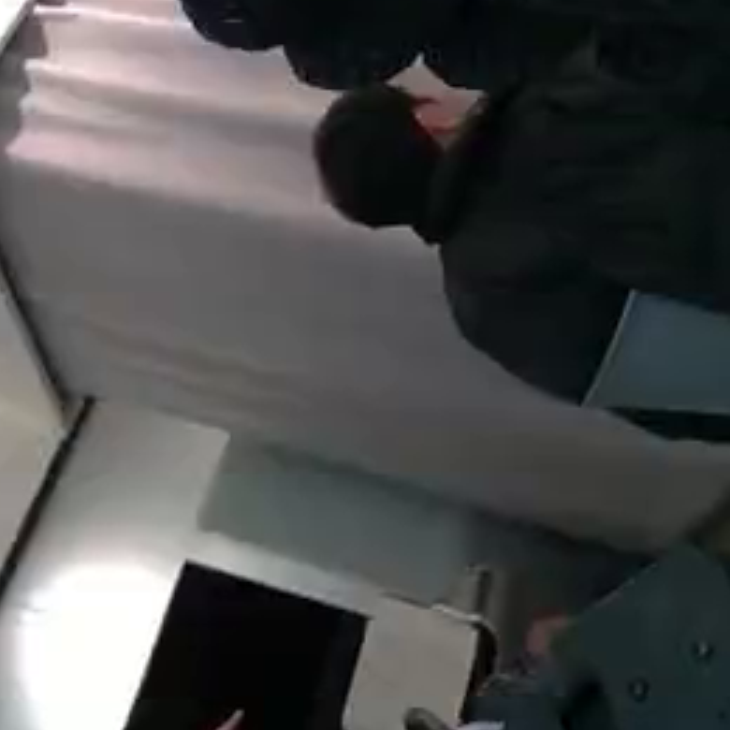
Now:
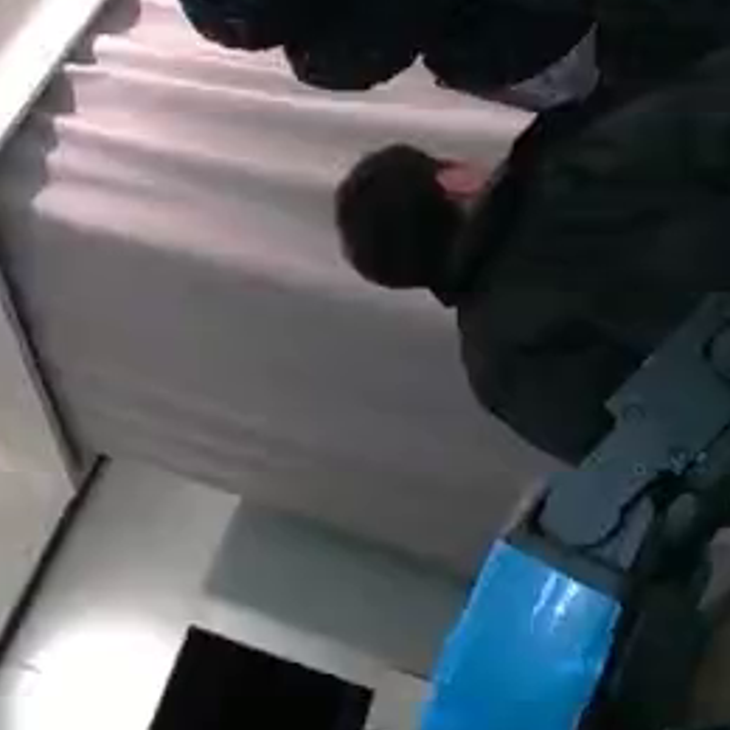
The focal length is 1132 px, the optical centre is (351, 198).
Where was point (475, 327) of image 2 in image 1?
[458, 263]
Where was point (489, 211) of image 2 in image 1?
[469, 148]
